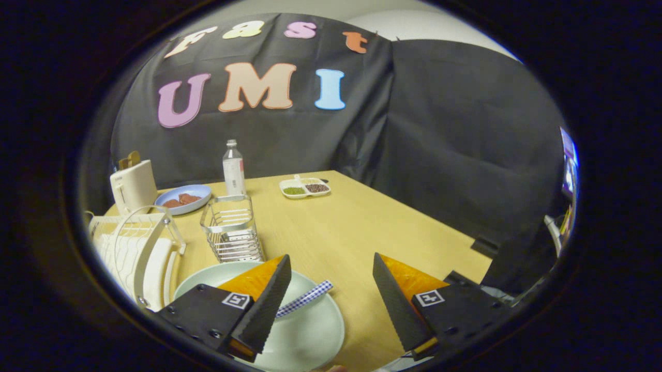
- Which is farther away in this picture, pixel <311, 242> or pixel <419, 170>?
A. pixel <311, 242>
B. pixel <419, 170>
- B
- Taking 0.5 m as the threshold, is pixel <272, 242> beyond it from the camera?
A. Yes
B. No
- B
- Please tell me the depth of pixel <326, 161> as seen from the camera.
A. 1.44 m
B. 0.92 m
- B
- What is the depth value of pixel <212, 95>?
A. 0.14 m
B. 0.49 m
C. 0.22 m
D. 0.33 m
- B
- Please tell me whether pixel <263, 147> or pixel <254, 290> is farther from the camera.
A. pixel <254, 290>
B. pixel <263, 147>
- B
